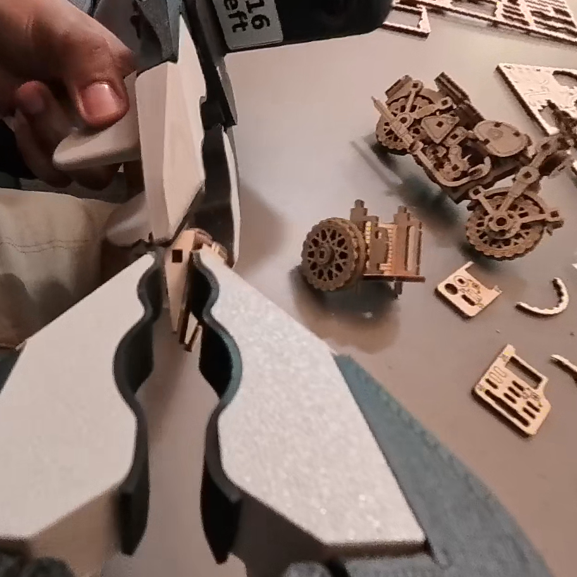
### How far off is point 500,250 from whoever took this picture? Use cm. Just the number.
29.4

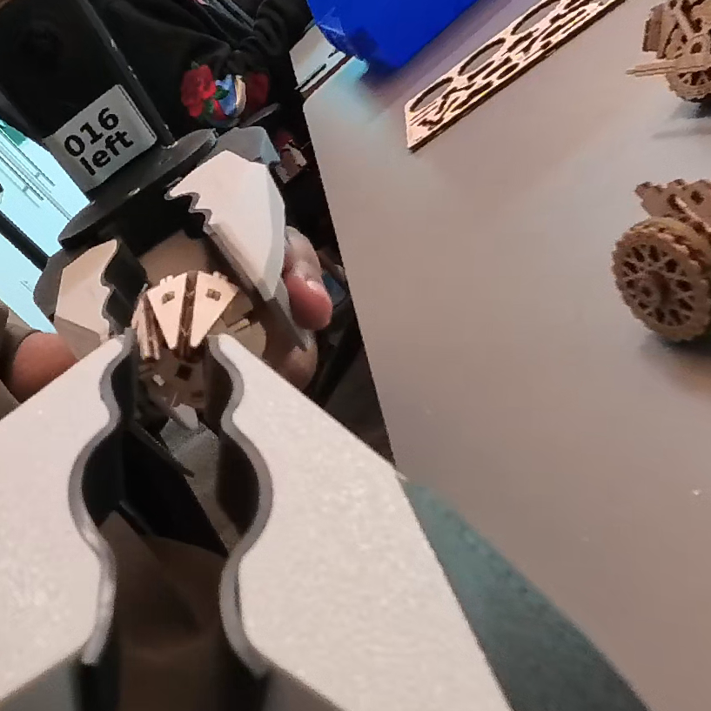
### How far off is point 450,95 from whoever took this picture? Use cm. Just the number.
50.2

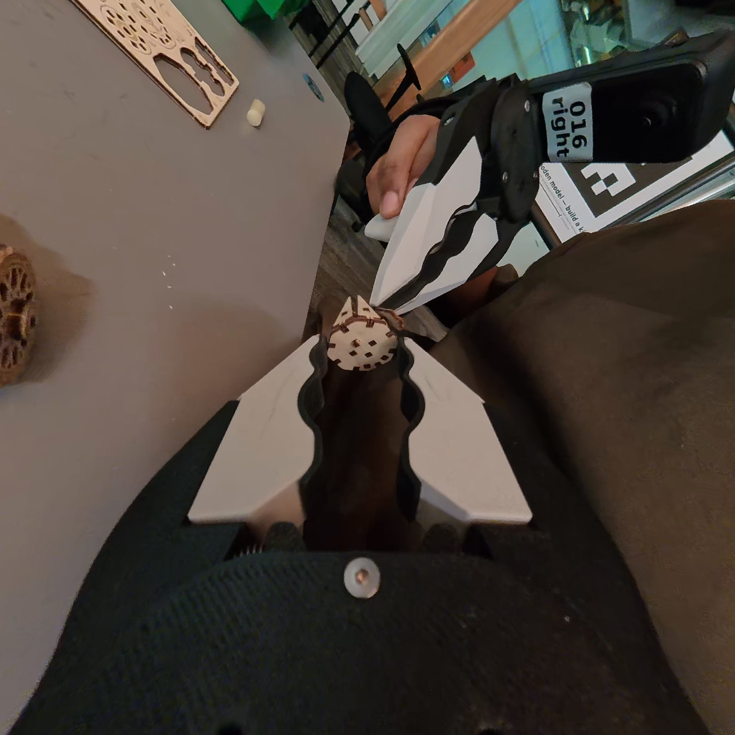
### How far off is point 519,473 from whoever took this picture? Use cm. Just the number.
7.2

